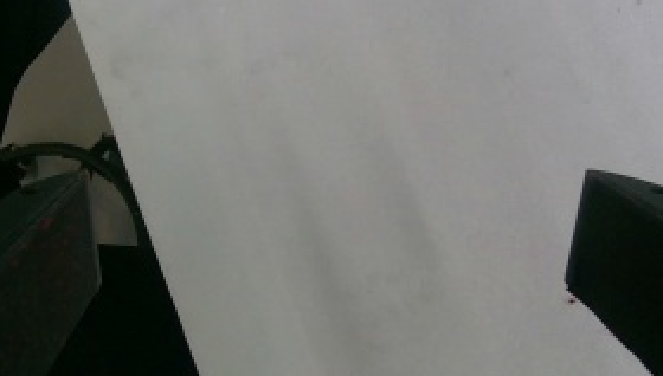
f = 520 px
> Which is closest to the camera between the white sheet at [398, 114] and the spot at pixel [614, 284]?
spot at pixel [614, 284]
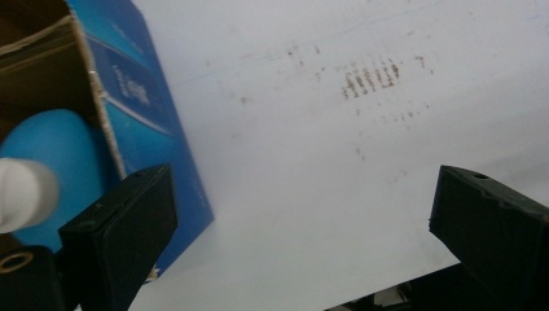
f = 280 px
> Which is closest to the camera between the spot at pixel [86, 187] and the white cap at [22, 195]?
white cap at [22, 195]
